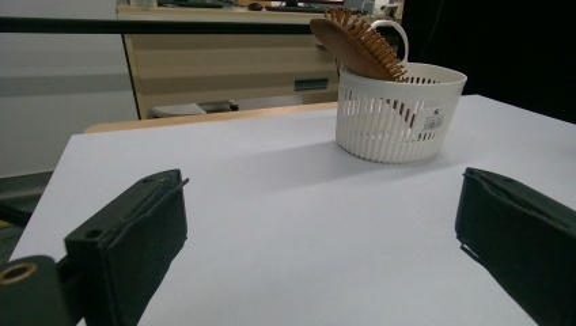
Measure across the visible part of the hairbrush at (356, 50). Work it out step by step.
Actual size: about 4.7 cm
Endpoints: (343, 64), (376, 31)
Apparent size = sqrt((376 - 343)^2 + (64 - 31)^2) = 47 px
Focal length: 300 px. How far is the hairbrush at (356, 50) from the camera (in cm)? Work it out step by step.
Distance = focal length * actual size / apparent size = 300 * 4.7 / 47 = 30.0 cm
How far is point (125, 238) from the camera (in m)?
0.062
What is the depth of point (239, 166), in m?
0.344
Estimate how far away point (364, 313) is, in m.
0.187
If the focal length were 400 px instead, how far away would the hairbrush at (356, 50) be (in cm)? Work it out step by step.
Distance = focal length * actual size / apparent size = 400 * 4.7 / 47 = 40.0 cm
